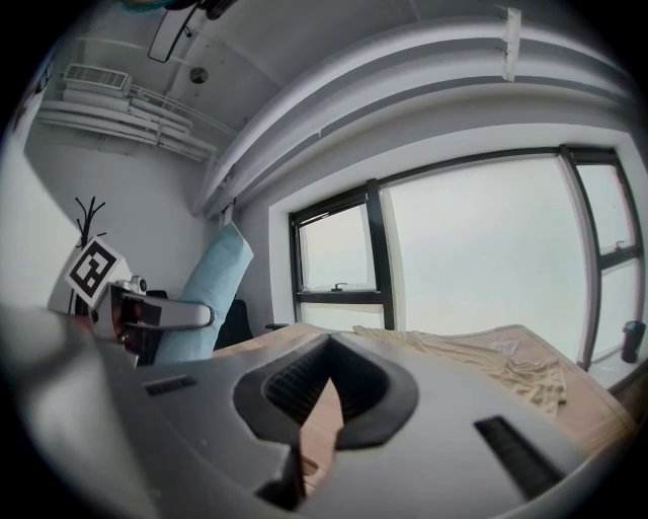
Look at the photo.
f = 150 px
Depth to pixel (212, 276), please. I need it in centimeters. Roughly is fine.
approximately 16 cm
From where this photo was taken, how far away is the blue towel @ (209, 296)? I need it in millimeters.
approximately 151 mm
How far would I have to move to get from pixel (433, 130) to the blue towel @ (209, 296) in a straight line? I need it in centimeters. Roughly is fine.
approximately 119 cm
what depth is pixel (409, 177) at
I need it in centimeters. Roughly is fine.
approximately 100 cm
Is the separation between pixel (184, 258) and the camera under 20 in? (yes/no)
no
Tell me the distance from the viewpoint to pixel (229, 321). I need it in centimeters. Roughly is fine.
approximately 113 cm
